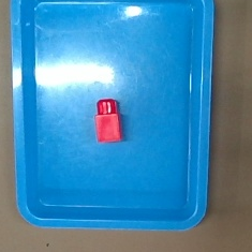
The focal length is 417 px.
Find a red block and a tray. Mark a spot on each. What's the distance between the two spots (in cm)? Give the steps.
Red block: pixel (109, 120), depth ≈ 55.9 cm
Tray: pixel (66, 182), depth ≈ 60.4 cm
Offset across the image ≈ 10.9 cm
Depth offset = 60.4 - 55.9 = 4.5 cm
Total distance = √(offset across the image² + depth offset²) = √(10.9² + 4.5²) = 11.8 cm
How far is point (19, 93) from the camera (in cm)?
55.7
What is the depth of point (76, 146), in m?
0.59
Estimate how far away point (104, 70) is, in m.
0.58
